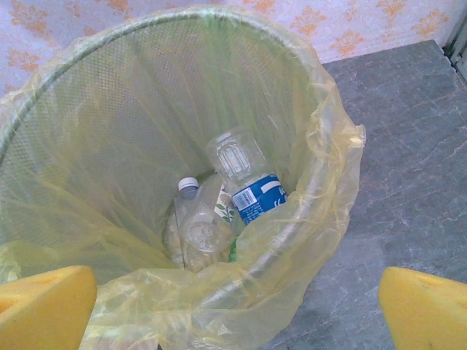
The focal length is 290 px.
With 12 o'clock as straight ahead, which is closer to the direction of the translucent yellowish bag at x=115, y=120 for a viewer in front of the camera looking back at it: 9 o'clock or 3 o'clock?

3 o'clock

If you stood behind the camera looking the way it points, which hand would be on the side of the translucent yellowish bag at x=115, y=120: right or left?

left

